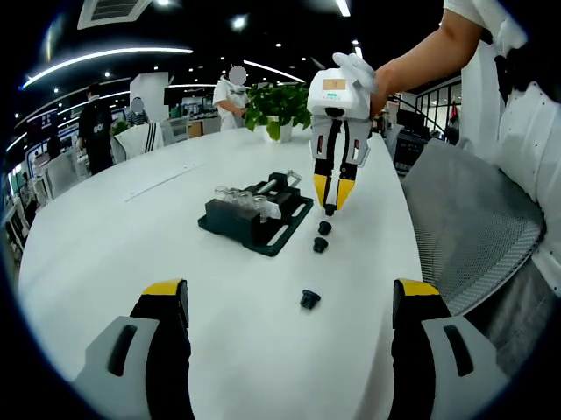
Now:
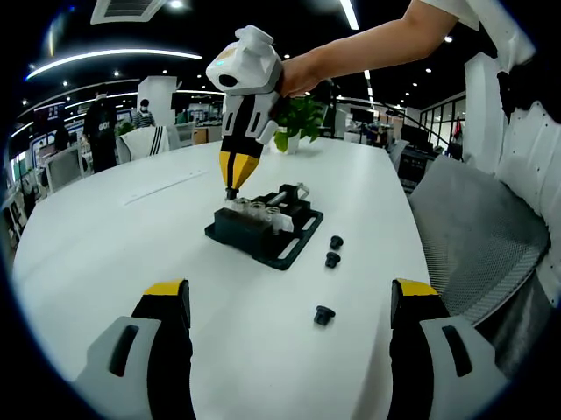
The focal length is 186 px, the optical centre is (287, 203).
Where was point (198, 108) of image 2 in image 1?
[191, 101]
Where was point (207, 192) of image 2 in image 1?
[202, 185]
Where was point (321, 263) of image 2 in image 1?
[309, 248]
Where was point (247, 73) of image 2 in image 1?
moved
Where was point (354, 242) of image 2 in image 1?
[343, 227]
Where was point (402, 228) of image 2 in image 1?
[394, 212]
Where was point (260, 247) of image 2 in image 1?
[250, 234]
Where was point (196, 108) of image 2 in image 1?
[190, 102]
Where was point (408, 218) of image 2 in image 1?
[401, 202]
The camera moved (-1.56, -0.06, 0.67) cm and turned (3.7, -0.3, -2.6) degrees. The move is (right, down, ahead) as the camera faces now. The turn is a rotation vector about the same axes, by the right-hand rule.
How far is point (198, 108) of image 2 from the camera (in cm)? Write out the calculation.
Same point in image 1: (191, 101)
Lens distortion: too large to triangulate
Estimated depth ≈ 524.5 cm
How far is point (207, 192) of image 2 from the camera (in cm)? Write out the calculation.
Same point in image 1: (202, 185)
Lens distortion: too large to triangulate
Estimated depth ≈ 39.1 cm
